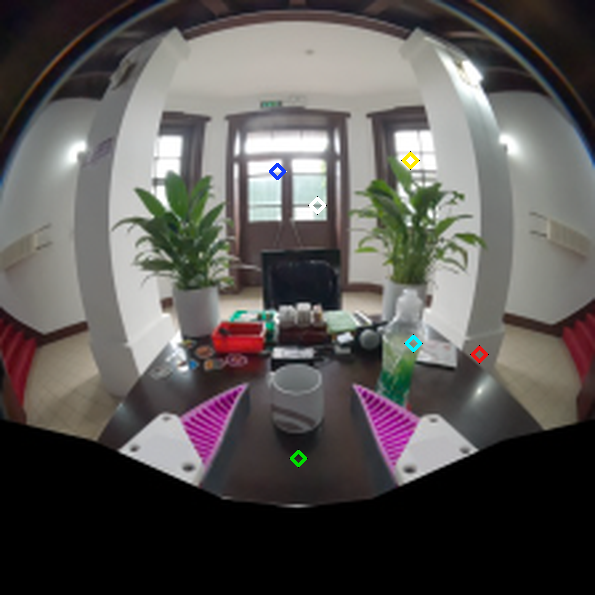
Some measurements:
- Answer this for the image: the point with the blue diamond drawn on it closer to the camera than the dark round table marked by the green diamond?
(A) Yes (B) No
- B
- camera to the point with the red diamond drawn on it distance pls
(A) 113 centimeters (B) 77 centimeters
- A
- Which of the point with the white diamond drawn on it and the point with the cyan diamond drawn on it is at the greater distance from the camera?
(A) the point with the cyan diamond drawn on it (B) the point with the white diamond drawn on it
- B
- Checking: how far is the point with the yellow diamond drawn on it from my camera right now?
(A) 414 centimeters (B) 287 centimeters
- B
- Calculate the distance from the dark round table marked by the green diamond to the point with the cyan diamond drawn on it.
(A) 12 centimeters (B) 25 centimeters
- B
